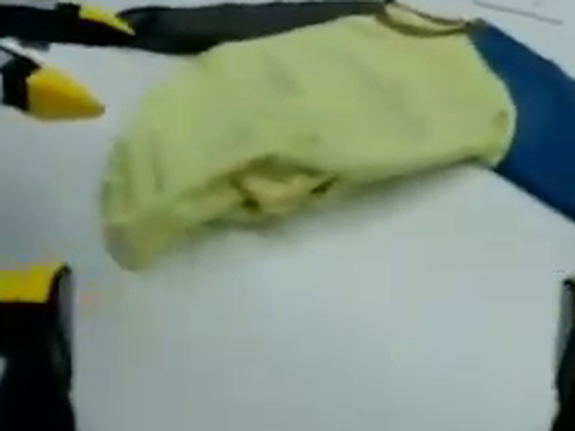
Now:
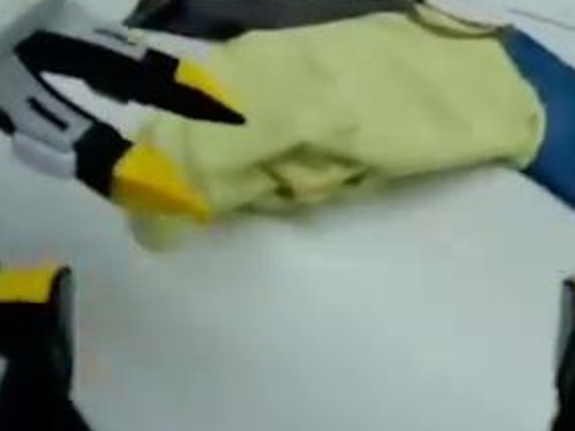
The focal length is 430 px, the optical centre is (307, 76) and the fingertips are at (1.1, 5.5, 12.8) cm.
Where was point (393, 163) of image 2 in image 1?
[361, 169]
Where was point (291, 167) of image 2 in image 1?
[256, 179]
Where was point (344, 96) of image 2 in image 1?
[310, 103]
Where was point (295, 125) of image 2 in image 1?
[260, 135]
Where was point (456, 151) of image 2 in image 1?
[425, 153]
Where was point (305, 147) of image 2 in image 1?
[272, 157]
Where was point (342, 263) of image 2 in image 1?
[313, 272]
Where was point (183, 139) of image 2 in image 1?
[154, 156]
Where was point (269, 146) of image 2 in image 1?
[235, 158]
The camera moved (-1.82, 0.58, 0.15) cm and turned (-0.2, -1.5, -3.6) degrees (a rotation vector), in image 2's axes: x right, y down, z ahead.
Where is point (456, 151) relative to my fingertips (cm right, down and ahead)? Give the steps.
Same point in image 1: (425, 153)
Lens distortion: too large to triangulate
Depth by eye ~ 28.3 cm
Right of the camera ~ 10.3 cm
Down from the camera ~ 5.2 cm
From the fingertips = (right, down, depth) - fingertips = (10.3, 5.2, 28.3) - (1.1, 5.5, 12.8) = (9.2, -0.3, 15.5) cm
Would the fingertips close on that exact spot? no
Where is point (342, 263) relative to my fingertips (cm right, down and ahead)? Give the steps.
Same point in image 1: (313, 272)
Lens distortion: too large to triangulate
Depth by eye ~ 23.4 cm
Right of the camera ~ 2.0 cm
Down from the camera ~ 10.9 cm
From the fingertips = (right, down, depth) - fingertips = (2.0, 10.9, 23.4) - (1.1, 5.5, 12.8) = (0.9, 5.4, 10.6) cm
Would the fingertips close on that exact spot? no
